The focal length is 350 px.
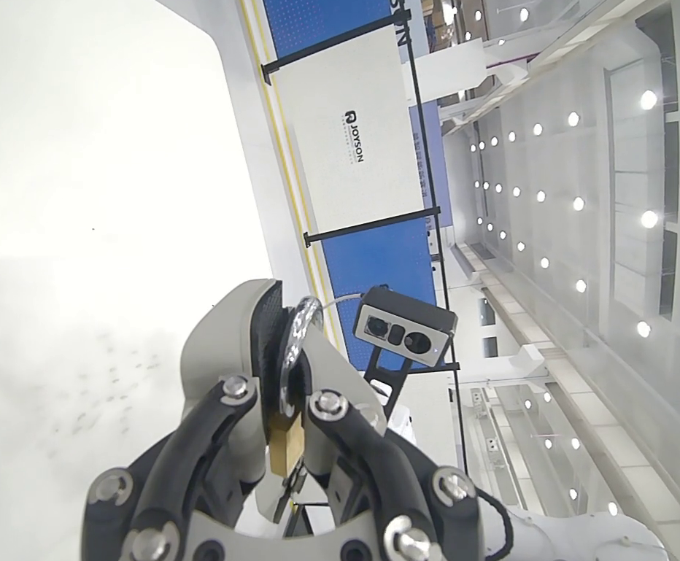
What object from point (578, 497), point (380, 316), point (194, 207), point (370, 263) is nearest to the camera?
point (380, 316)

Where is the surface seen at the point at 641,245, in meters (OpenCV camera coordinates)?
(3.754, -0.432, 4.688)

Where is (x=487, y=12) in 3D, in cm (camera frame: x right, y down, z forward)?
(243.0, -442.4, 623.2)

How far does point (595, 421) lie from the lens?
16.582 feet

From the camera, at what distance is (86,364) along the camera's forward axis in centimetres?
24.8

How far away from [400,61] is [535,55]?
3991 mm

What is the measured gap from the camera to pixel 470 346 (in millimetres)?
6907

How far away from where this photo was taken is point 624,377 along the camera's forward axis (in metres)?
4.985

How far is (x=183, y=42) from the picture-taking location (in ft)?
1.537

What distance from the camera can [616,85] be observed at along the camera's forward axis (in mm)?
4707

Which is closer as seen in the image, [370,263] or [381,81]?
[381,81]

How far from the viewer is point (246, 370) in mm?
98

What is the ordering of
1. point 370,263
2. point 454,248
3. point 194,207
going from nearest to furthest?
point 194,207
point 370,263
point 454,248

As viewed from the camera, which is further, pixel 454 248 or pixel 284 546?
pixel 454 248

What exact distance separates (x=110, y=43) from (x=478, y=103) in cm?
721.0

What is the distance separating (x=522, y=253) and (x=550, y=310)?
3.983 feet

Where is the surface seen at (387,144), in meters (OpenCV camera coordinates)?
(0.343, -0.990, 2.712)

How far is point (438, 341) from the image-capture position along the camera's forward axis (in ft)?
0.768

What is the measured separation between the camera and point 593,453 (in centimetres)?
485.5

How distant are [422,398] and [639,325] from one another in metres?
3.449

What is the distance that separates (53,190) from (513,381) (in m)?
7.083

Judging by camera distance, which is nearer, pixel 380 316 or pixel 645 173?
pixel 380 316

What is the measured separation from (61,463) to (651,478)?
6080 millimetres
